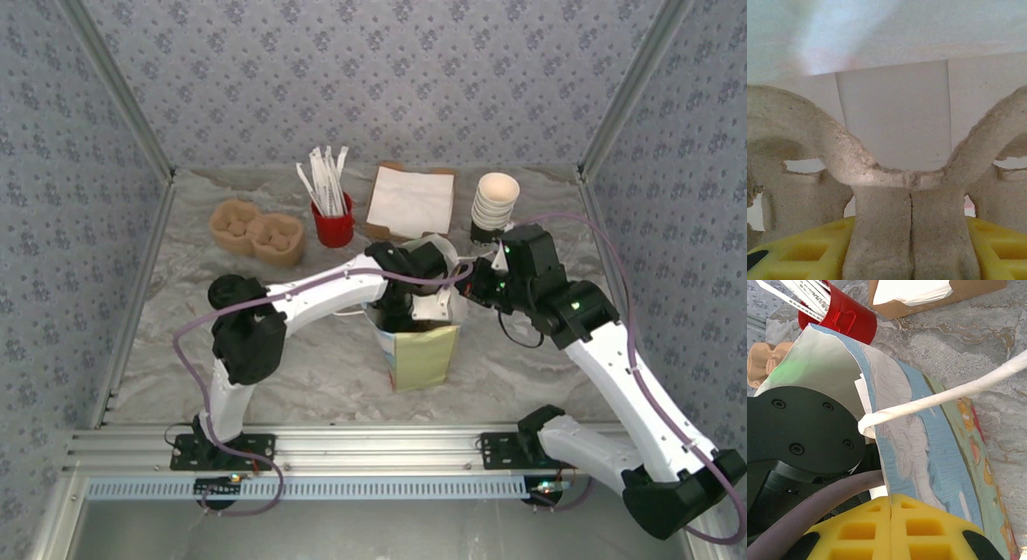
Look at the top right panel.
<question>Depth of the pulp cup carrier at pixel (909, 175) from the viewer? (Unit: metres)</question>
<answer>0.063 metres.</answer>
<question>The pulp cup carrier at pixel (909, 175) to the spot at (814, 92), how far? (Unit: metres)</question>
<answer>0.111 metres.</answer>
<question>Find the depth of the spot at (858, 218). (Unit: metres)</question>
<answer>0.064 metres.</answer>
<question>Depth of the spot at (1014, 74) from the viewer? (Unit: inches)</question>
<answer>5.5 inches.</answer>
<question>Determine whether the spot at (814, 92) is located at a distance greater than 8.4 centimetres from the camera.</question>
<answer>Yes.</answer>
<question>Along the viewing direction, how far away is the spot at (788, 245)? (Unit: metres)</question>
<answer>0.068 metres.</answer>
